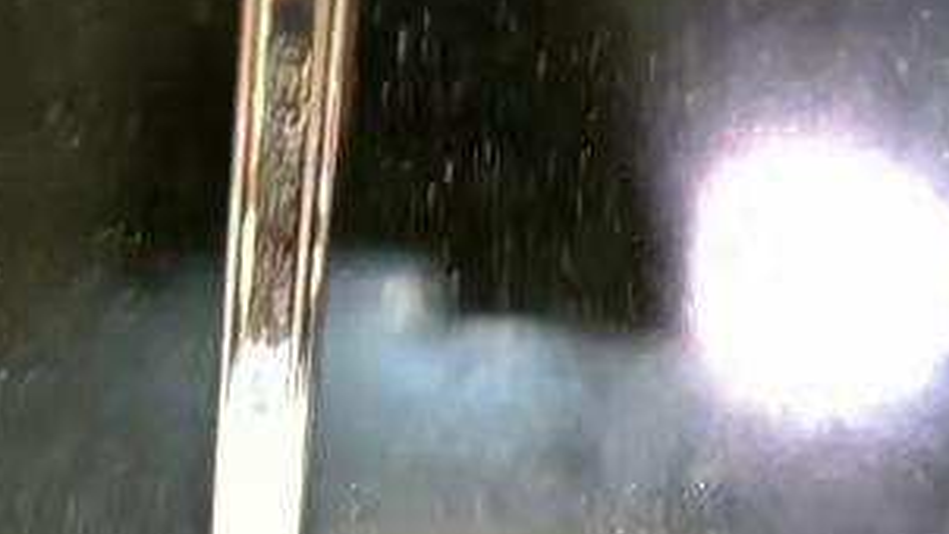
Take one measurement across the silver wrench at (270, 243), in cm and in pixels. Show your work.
True size ≈ 1.4 cm
Edge pixels: (227, 240), (327, 247)
Size in pixels = √((327 - 227)² + (247 - 240)²) = 100 px
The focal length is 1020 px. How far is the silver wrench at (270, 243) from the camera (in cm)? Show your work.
Distance from the camera = focal length × true size / size in pixels = 1020 × 1.4 / 100 = 14.3 cm
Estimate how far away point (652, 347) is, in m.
0.141
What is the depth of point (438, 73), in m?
0.134
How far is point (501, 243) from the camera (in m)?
0.139
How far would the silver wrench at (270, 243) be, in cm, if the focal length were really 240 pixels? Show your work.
Distance from the camera = focal length × true size / size in pixels = 240 × 1.4 / 100 = 3.4 cm
